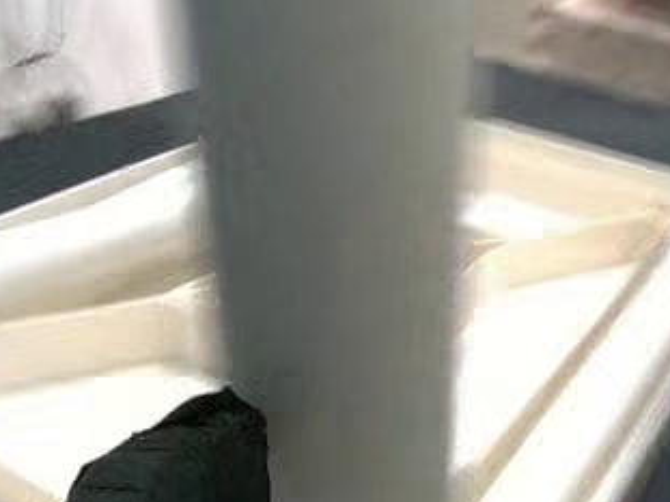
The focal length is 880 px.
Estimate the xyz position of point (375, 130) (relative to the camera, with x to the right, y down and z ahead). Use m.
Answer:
(0.005, -0.013, 0.101)

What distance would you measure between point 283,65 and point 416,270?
27mm

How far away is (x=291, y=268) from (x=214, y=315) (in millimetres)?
14

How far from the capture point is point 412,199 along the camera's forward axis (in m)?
0.103

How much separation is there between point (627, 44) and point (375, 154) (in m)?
1.109

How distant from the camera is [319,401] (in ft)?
0.350

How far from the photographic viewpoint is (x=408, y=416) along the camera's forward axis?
0.110 metres

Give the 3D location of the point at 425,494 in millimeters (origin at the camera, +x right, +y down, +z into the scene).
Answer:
(12, 33, 115)

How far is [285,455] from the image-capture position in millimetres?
109

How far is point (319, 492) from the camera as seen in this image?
111mm

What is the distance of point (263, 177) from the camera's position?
0.099 meters

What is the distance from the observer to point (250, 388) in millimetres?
108

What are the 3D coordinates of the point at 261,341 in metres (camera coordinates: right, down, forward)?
(-0.008, 0.011, 0.106)

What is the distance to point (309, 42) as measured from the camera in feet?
0.322

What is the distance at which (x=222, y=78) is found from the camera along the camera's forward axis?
0.322ft
